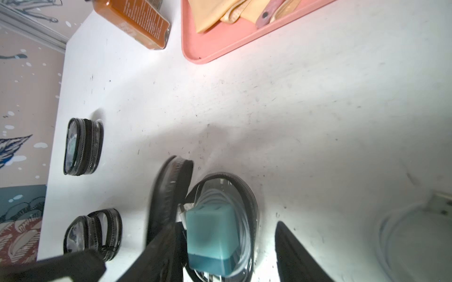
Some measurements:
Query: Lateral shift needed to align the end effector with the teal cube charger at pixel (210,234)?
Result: left: 1.2cm
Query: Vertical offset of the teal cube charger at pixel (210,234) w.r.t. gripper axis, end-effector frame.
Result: down: 3.3cm
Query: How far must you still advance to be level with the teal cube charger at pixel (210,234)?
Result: 1.9cm
